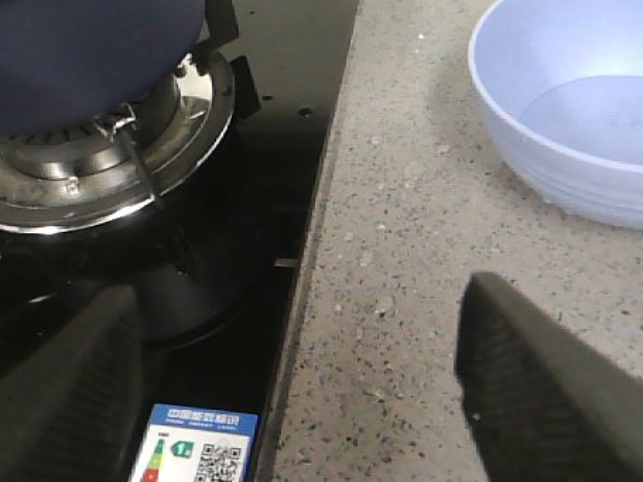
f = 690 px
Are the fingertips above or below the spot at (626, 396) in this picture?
Above.
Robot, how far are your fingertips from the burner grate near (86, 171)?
29.5cm.
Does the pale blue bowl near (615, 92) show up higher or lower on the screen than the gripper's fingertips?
Higher.
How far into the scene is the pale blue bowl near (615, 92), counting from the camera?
37.8cm.
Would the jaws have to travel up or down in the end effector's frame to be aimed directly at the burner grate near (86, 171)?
Down.
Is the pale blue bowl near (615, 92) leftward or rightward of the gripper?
Right.
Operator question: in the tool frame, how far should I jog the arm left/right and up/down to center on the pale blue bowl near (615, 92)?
Right by 17.3cm, then down by 3.8cm.
